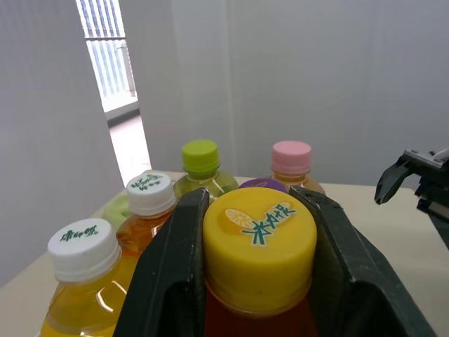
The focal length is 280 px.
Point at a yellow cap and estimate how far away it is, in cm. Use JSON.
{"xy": [259, 232], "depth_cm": 7.0}
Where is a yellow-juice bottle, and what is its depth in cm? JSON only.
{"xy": [92, 270], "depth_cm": 12.7}
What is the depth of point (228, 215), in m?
0.076
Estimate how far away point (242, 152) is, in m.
0.948
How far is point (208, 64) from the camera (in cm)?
85.2
